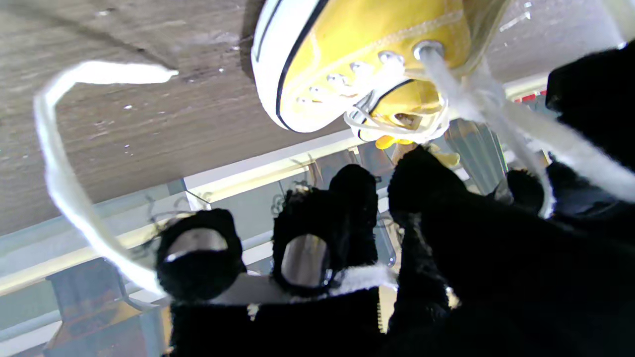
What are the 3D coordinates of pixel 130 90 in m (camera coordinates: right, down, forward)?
(-0.114, -0.057, 0.167)

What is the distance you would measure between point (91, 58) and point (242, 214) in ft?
1.28

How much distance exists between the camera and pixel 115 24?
0.385 ft

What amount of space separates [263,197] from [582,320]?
19.13 inches

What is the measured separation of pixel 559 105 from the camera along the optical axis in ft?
0.41

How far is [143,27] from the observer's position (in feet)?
0.41

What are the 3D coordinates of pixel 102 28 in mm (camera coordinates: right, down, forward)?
(-93, -68, 117)

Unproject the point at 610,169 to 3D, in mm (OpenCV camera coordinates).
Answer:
(97, -4, 87)

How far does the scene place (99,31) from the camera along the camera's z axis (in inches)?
4.67

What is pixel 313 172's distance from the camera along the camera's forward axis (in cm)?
52.5

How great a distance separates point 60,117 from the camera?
0.17 m

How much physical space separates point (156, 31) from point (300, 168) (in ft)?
1.28

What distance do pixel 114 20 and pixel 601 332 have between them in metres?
0.18

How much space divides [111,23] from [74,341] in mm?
551

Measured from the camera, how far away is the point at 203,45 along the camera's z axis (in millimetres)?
151

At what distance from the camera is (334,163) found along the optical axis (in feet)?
1.76

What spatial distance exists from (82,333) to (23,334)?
0.09 meters

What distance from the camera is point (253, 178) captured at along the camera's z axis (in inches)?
18.74
